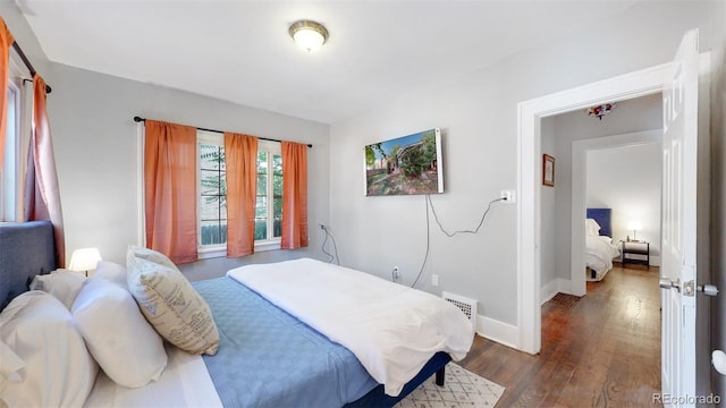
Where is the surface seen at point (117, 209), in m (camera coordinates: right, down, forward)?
(-2.41, 0.05, 2.76)

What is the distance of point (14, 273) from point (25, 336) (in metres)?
0.61

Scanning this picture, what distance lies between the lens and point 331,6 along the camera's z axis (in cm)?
180

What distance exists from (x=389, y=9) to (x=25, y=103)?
2.56 metres

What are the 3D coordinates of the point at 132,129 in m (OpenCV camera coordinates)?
(-2.32, -0.75, 2.83)

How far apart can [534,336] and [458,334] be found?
107 cm

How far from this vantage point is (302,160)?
4.00 meters

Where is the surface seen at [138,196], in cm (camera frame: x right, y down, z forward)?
(-227, -7, 285)

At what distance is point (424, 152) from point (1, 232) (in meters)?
2.92

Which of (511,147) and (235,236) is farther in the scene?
(235,236)

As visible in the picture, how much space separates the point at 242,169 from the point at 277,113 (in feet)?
3.11

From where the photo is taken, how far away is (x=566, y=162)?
3.77m

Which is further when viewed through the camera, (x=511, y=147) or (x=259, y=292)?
(x=511, y=147)

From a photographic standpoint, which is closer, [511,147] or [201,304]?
[201,304]

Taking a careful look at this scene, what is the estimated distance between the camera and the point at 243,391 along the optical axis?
3.37 feet

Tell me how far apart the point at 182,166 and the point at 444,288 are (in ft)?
10.2

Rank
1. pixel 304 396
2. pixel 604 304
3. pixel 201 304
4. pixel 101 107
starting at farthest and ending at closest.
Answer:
pixel 604 304, pixel 101 107, pixel 201 304, pixel 304 396

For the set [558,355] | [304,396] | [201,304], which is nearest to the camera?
[304,396]

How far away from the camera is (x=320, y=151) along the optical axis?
4316 mm

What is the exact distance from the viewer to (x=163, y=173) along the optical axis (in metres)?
2.93

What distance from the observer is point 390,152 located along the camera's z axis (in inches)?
133

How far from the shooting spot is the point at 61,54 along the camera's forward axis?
2.35 metres

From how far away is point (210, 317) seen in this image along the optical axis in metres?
1.33
